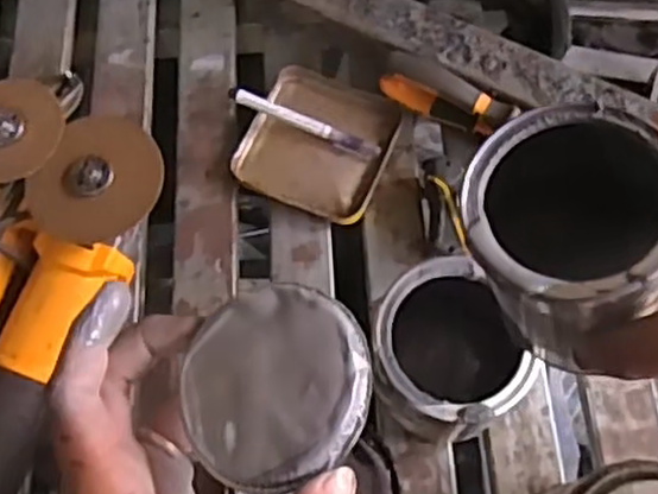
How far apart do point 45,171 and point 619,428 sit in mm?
448

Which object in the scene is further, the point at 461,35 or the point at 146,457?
the point at 461,35

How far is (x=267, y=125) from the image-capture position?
27.22 inches

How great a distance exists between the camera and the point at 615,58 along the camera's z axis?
69.8 centimetres

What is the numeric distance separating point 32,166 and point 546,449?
0.42 metres

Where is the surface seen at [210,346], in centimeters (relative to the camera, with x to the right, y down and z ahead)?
(-5.2, 4.2, 37.0)

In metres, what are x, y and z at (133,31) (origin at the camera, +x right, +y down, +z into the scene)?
(-0.177, -0.195, 0.733)

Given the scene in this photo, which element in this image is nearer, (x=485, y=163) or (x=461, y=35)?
(x=485, y=163)

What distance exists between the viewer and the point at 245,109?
709 millimetres

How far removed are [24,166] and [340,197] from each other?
241mm

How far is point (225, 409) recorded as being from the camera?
0.36 metres

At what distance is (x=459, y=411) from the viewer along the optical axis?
1.683 ft

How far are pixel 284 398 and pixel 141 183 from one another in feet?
0.95

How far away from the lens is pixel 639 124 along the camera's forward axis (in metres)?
0.38

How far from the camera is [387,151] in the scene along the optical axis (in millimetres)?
681

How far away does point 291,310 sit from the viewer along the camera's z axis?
0.36m

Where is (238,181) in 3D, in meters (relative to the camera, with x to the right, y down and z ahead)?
(-0.075, -0.055, 0.683)

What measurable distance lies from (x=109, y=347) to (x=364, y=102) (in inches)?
15.11

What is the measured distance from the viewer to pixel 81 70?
2.341ft

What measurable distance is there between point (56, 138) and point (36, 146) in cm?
1.6
